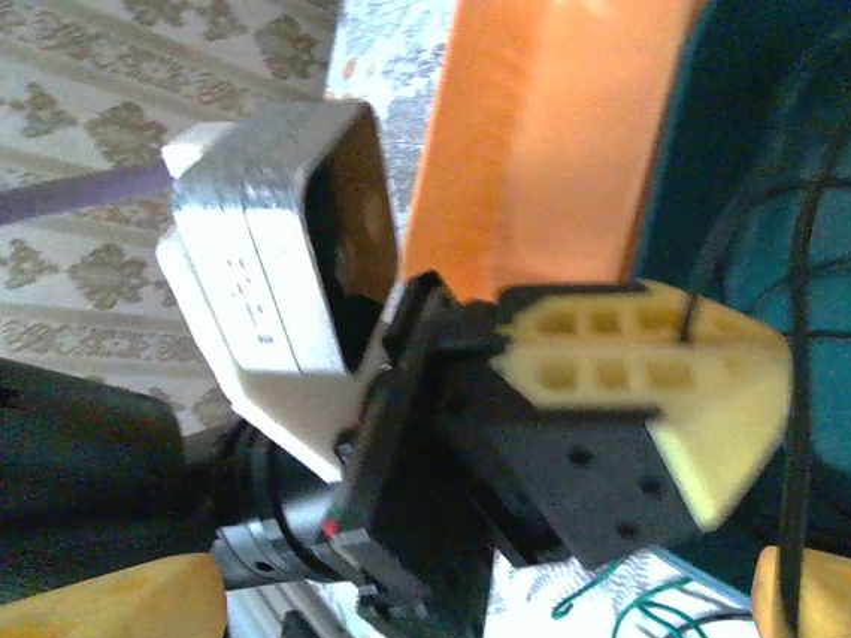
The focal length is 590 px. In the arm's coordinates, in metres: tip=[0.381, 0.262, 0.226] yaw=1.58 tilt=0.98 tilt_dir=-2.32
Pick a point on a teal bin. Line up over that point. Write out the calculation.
Teal bin: pixel (774, 70)
Where the gripper would land: (666, 541)
Gap right in the image ≈ -0.008 m (measured in the arm's xy plane; from this camera angle, the point appears right of the landing spot)
Gap up in the image ≈ 0.184 m
Image right, in the arm's axes = (cos(yaw), sin(yaw)) = (cos(1.58), sin(1.58)) = (-0.009, 1.000)
Image up, in the arm's axes = (-sin(yaw), cos(yaw)) = (-1.000, -0.009)
Move = gap right × image right + gap up × image up = -0.008 × (-0.009, 1.000) + 0.184 × (-1.000, -0.009) = (-0.184, -0.010) m
Goal = tip + move = (0.381, 0.262) + (-0.184, -0.010) = (0.197, 0.252) m
Length of the move = √((-0.184)² + (-0.010)²) = 0.184 m
Lined up before moving (within 0.02 m)? 0.184 ≥ 0.02, so no
